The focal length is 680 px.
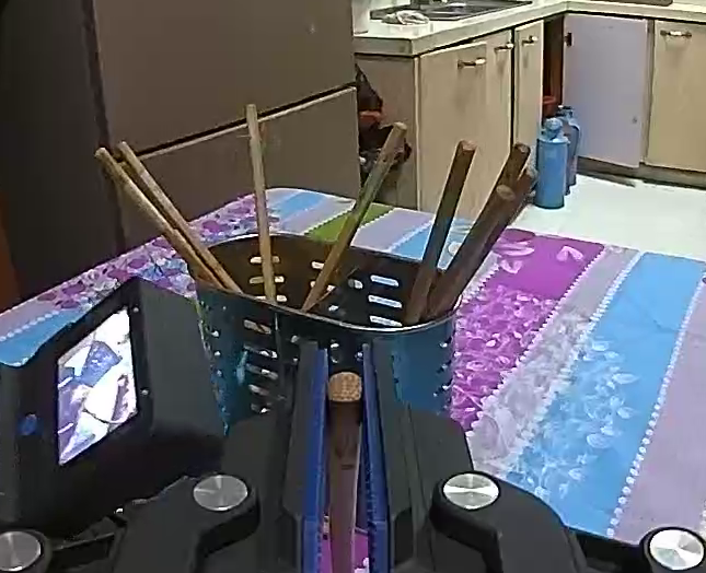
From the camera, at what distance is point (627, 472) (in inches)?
15.09

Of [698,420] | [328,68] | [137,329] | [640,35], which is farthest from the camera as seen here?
[640,35]

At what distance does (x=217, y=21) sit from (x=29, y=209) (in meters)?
0.492

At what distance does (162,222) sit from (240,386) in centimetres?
9.8

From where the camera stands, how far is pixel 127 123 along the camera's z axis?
884mm

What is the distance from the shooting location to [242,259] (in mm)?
396

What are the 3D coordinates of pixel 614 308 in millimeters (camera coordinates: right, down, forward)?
(226, 25, 557)

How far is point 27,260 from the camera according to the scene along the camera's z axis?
3.887 feet

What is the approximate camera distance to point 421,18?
1945mm

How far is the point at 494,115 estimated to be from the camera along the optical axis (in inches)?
83.15

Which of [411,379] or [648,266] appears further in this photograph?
[648,266]

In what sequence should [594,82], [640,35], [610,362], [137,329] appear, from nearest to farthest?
[137,329] → [610,362] → [640,35] → [594,82]

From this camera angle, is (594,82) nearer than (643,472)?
No

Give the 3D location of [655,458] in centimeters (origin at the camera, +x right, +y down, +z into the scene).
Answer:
(19.0, 11.5, 39.1)

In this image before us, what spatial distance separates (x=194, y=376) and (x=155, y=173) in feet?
2.515

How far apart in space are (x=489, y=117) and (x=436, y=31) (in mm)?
487

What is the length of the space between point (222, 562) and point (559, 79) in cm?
299.3

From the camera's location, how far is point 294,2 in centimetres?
106.8

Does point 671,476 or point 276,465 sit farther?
point 671,476

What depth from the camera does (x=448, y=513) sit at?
78 millimetres

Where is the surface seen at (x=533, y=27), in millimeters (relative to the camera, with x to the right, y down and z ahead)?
(683, -947, 2319)

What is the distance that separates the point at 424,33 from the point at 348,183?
2.005ft

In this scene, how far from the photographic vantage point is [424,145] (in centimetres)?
174.9
